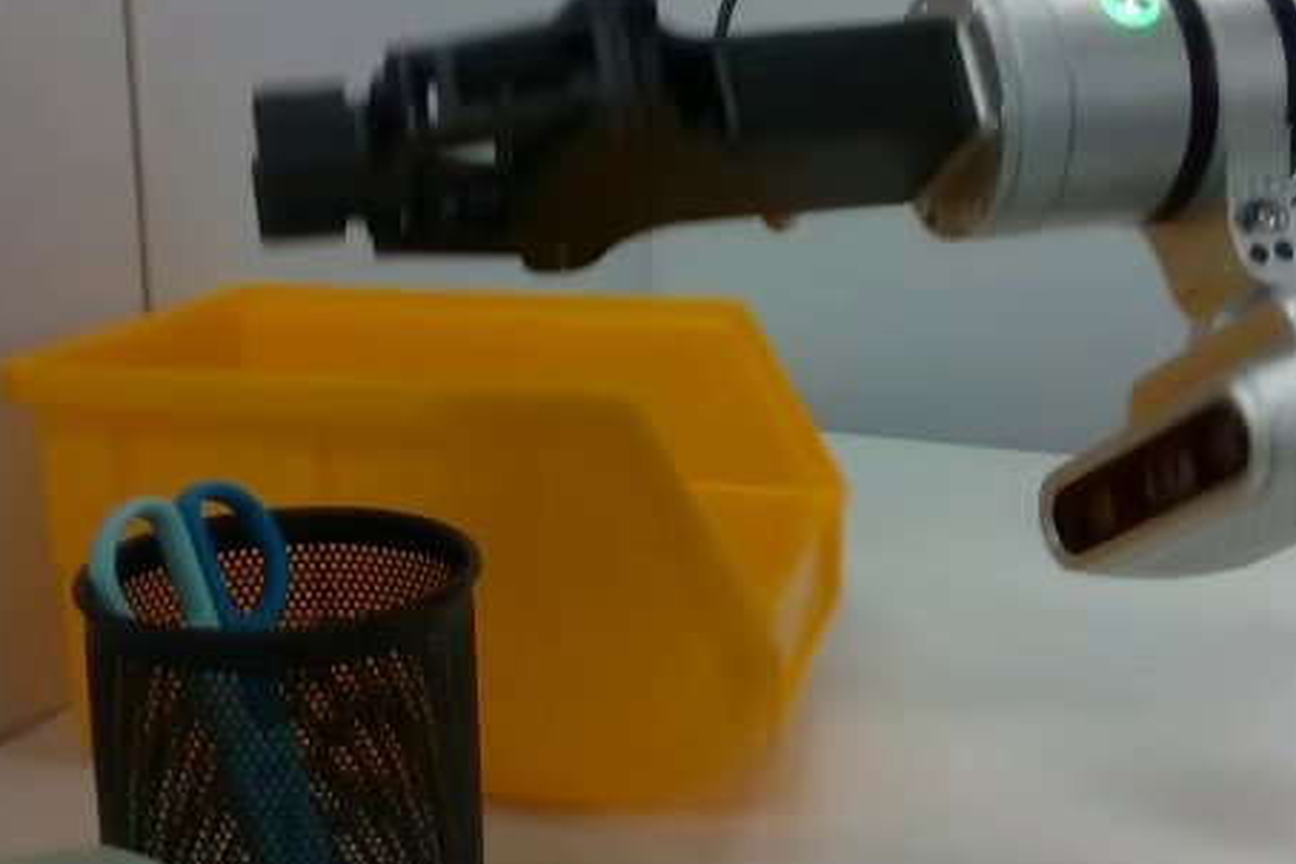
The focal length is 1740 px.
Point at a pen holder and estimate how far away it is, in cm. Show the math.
Pixel: (293, 765)
Edges: (98, 792), (479, 786)
Apparent size = √((479 - 98)² + (792 - 786)²) = 381 px
True size ≈ 7.5 cm
Distance = focal length · true size / apparent size = 1740 · 7.5 / 381 = 34.3 cm
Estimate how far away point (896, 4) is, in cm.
86.2
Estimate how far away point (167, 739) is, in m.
0.333
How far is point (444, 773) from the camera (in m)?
0.348
